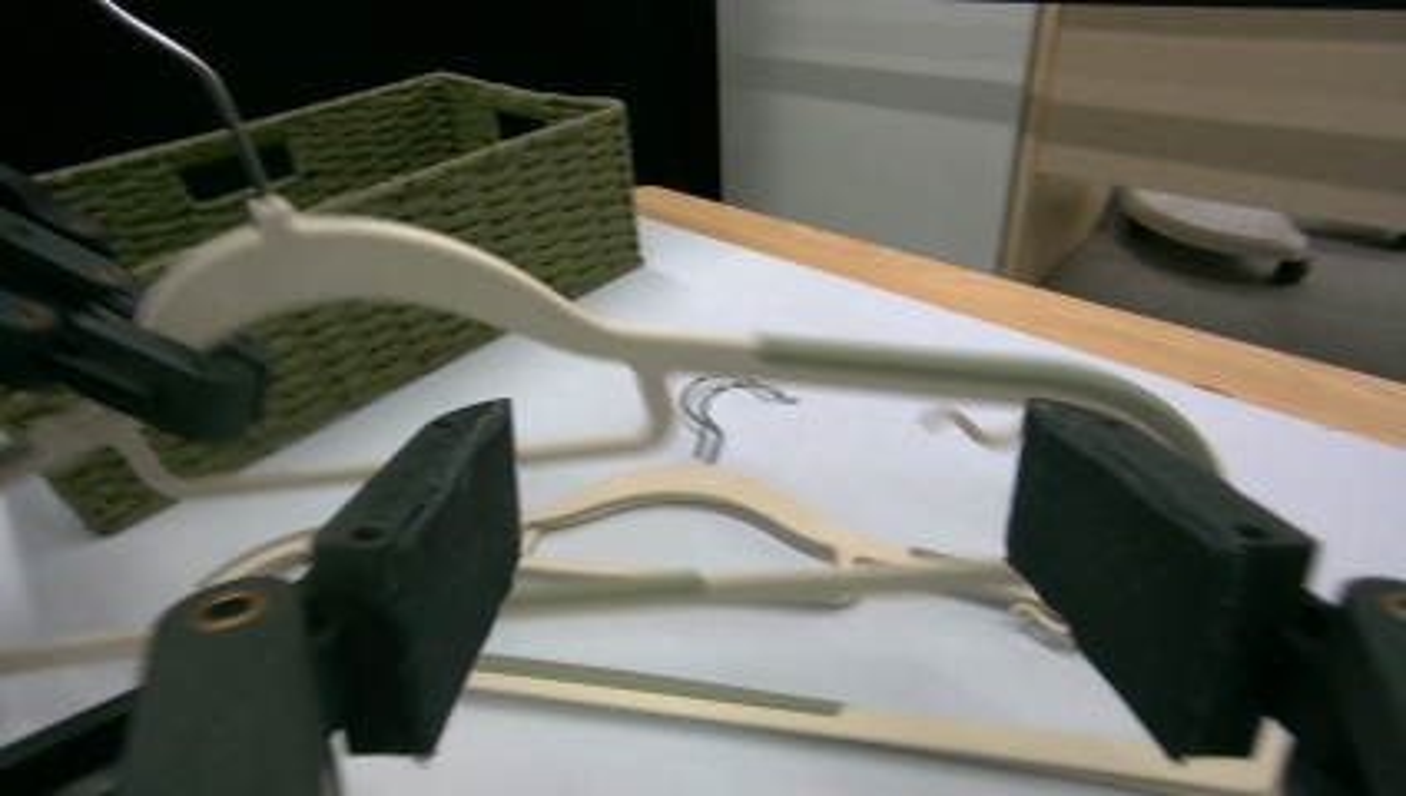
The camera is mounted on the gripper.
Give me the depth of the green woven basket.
I'd estimate 46.5 centimetres.
